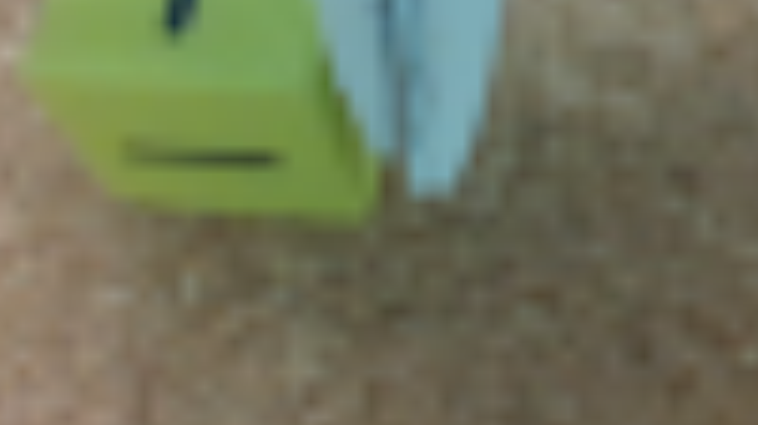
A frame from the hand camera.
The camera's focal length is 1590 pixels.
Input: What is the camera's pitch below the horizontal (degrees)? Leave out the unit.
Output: 62
